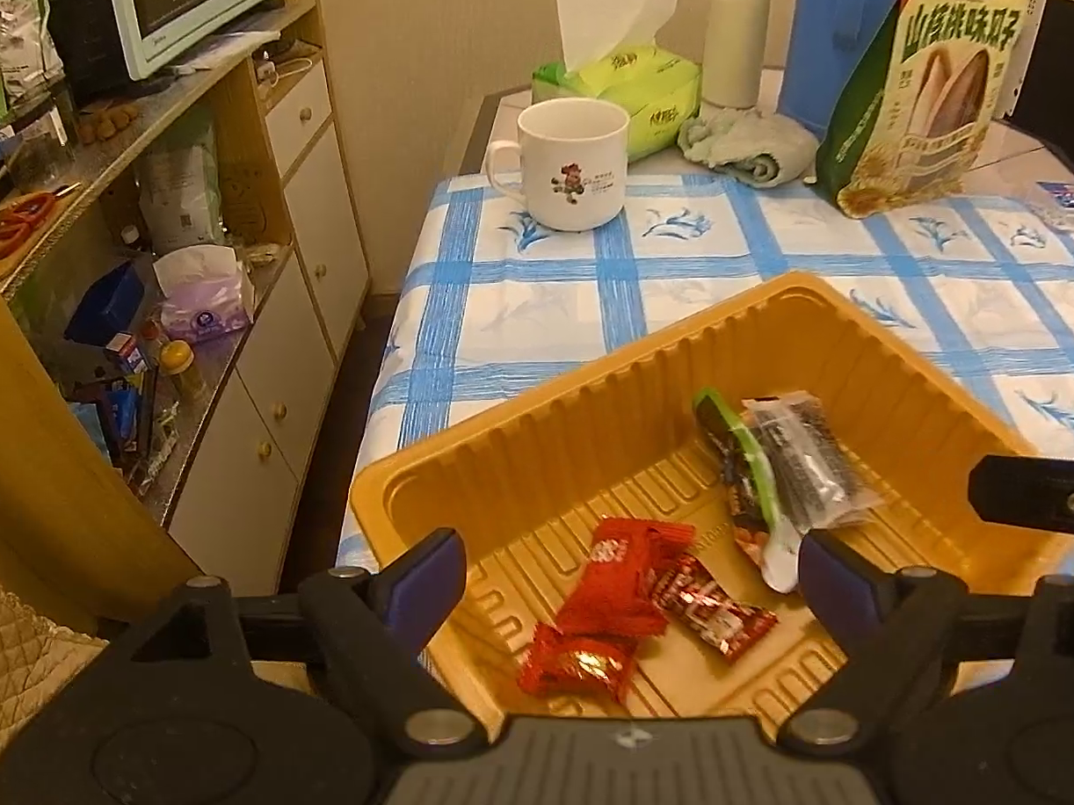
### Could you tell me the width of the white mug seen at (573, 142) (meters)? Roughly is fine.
About 0.10 m.

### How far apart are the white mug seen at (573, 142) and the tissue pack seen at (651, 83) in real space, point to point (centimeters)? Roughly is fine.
About 17 cm.

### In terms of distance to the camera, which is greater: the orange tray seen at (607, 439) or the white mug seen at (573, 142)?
The white mug.

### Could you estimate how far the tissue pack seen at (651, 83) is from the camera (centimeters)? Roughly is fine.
About 55 cm.

